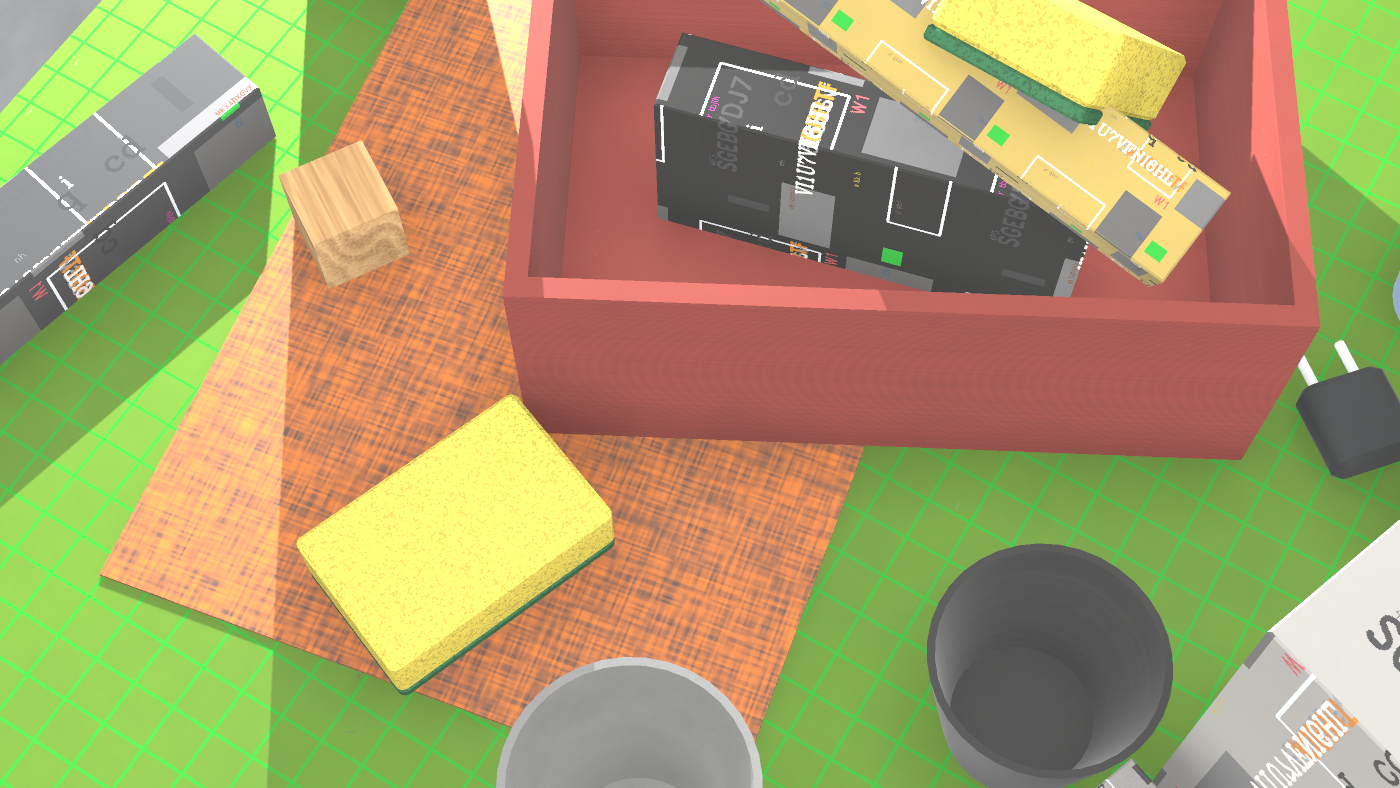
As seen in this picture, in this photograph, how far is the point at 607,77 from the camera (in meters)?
0.92

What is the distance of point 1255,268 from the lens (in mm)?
792

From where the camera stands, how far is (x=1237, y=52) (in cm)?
83.5

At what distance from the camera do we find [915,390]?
79.1cm

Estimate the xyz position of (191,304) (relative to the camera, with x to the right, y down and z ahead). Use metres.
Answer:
(-0.223, -0.039, 0.873)

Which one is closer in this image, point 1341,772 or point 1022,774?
point 1341,772

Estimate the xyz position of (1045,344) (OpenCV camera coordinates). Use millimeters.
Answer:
(130, -19, 751)

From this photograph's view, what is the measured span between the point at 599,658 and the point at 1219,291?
30.6cm

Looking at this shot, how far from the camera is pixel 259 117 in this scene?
0.89 meters

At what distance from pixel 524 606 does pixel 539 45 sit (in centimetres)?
22.4

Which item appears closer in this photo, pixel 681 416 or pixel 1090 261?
pixel 681 416

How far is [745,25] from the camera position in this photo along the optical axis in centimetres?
89.8

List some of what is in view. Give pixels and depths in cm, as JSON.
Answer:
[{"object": "cup", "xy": [1046, 667], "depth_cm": 79.6}, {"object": "sponge", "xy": [458, 543], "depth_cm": 78.5}]

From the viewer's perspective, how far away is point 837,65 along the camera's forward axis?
0.92m

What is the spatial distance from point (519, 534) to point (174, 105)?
0.26 meters

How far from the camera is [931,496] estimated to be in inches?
32.77

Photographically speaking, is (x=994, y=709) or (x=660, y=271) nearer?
(x=994, y=709)
